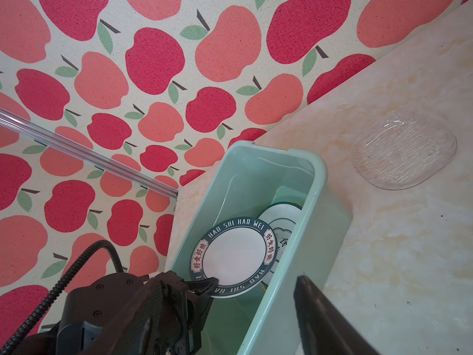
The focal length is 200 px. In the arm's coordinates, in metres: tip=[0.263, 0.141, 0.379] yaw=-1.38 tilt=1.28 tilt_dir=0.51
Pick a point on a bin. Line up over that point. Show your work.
Bin: at (263, 176)
Where the gripper would land: (405, 324)
Gap right in the image ≈ -0.153 m
Gap up in the image ≈ 0.297 m
Image right, in the arm's axes = (cos(yaw), sin(yaw)) = (cos(-1.38), sin(-1.38)) = (0.190, -0.982)
Image up, in the arm's axes = (-sin(yaw), cos(yaw)) = (0.982, 0.190)
Move = gap right * image right + gap up * image up = -0.153 * (0.190, -0.982) + 0.297 * (0.982, 0.190) = (0.263, 0.207) m
New position = tip + move = (0.263, 0.141) + (0.263, 0.207) = (0.526, 0.348) m
Distance to move = sqrt(0.263^2 + 0.207^2) = 0.335 m
Lined up before the move (within 0.02 m)? 0.335 >= 0.02, so no
